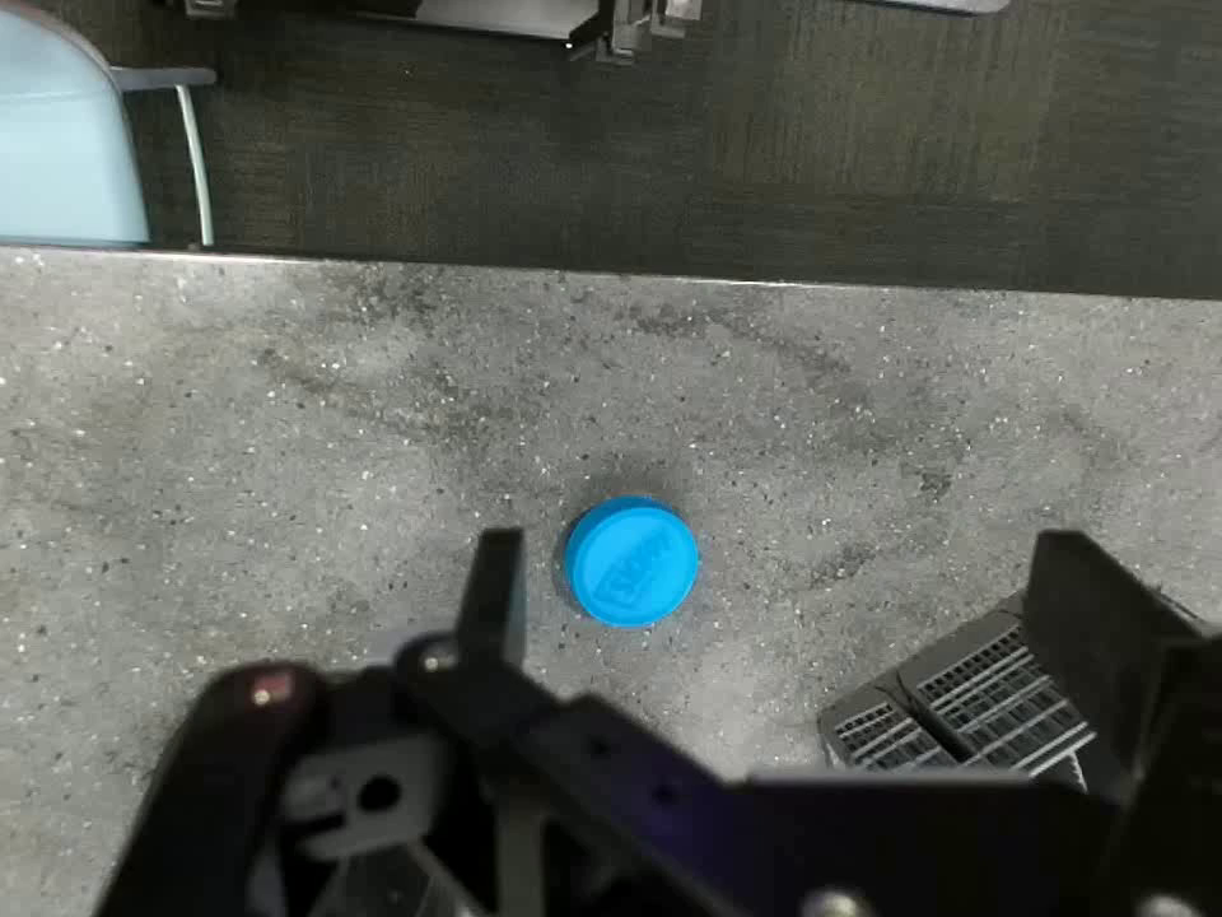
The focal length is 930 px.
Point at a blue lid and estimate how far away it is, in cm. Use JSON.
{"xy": [632, 562], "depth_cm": 51.8}
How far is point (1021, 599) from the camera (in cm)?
62.0
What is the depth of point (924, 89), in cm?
145.4
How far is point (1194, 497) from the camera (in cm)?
63.8
